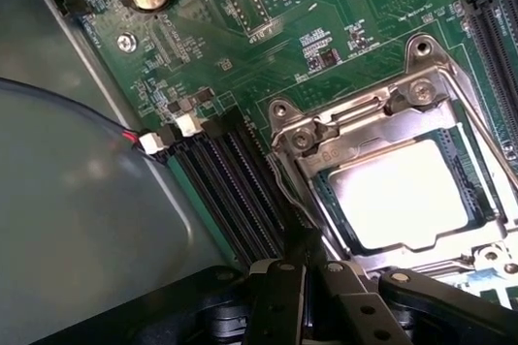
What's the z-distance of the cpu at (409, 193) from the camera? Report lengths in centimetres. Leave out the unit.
14

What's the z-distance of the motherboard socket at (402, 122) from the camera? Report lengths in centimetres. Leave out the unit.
13

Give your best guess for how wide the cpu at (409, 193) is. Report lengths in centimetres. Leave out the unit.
4

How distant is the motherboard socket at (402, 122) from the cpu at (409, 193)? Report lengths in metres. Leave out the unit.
0.03

